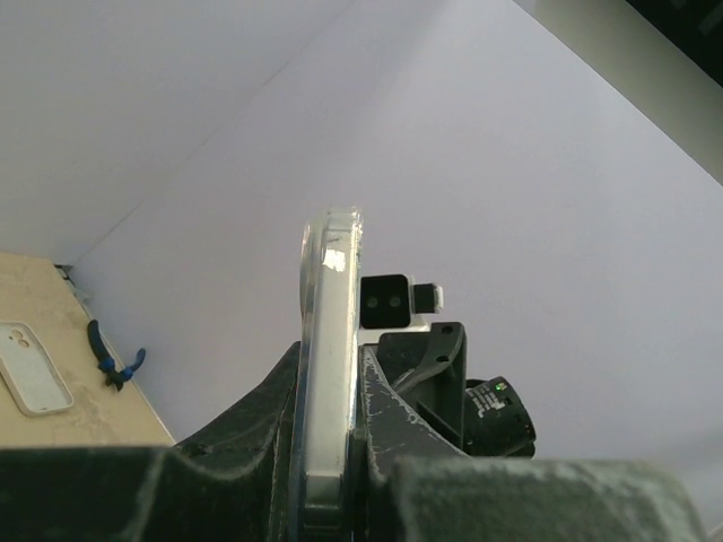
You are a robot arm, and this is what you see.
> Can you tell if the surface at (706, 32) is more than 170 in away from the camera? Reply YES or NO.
NO
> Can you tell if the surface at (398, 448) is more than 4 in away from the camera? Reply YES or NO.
NO
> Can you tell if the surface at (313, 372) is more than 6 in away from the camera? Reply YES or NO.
NO
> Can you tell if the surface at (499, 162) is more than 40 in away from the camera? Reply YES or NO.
NO
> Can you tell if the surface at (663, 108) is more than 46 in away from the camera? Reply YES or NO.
YES
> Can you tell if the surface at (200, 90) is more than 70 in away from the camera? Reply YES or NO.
NO
